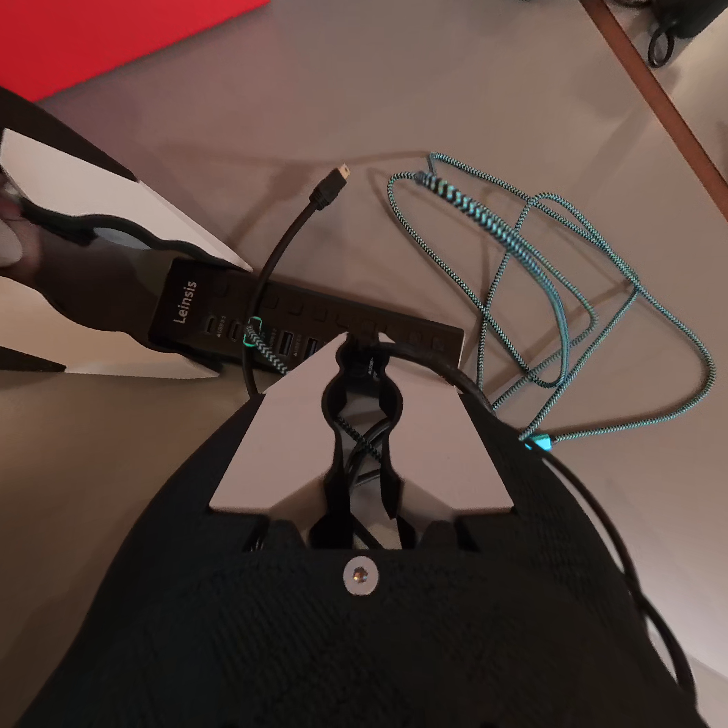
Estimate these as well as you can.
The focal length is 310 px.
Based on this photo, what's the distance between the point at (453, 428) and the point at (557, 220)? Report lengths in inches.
Looks like 8.4 in.
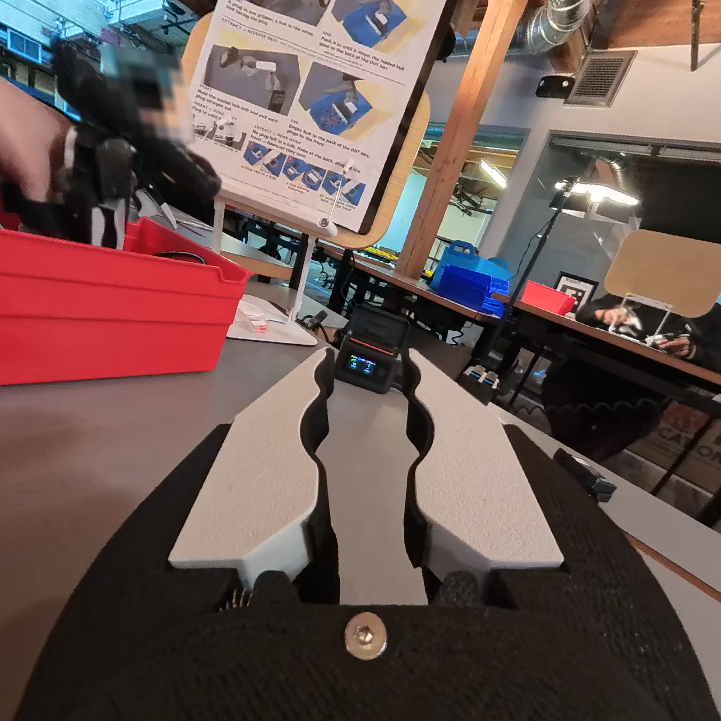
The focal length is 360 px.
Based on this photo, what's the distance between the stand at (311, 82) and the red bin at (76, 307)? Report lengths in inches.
Looks like 17.3 in.
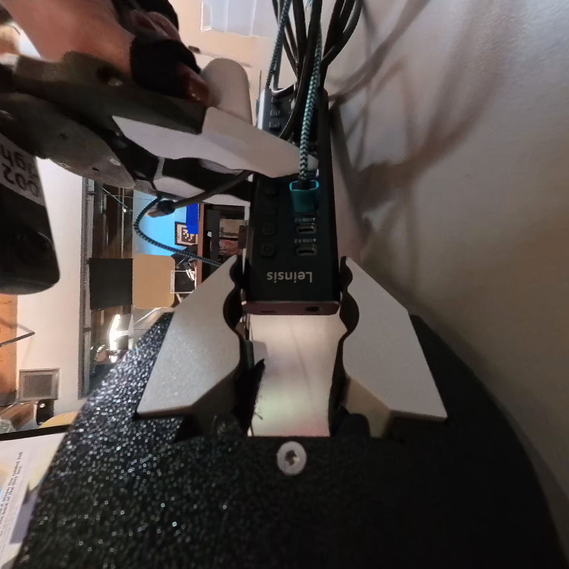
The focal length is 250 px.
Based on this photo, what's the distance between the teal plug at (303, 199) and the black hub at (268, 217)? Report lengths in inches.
Looks like 0.9 in.
